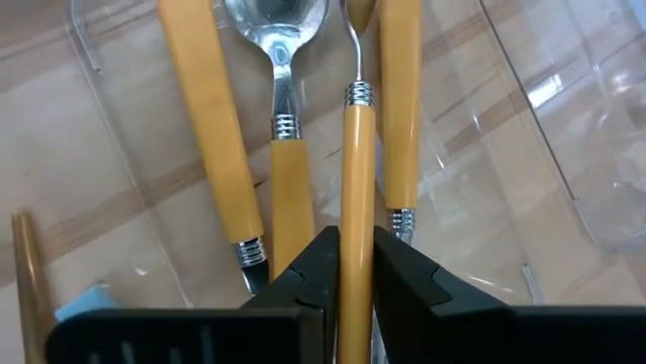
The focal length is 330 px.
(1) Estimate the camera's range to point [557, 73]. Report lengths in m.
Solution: Maybe 0.16 m.
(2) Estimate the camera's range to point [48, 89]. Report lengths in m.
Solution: Maybe 0.11 m.
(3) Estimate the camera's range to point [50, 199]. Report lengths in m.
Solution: Maybe 0.11 m.
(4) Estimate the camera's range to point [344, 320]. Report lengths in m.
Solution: Maybe 0.08 m.
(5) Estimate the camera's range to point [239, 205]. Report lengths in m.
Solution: Maybe 0.11 m.
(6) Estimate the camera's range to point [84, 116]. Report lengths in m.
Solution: Maybe 0.11 m.
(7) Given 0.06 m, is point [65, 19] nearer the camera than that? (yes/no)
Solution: no
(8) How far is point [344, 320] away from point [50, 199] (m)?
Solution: The distance is about 0.11 m.
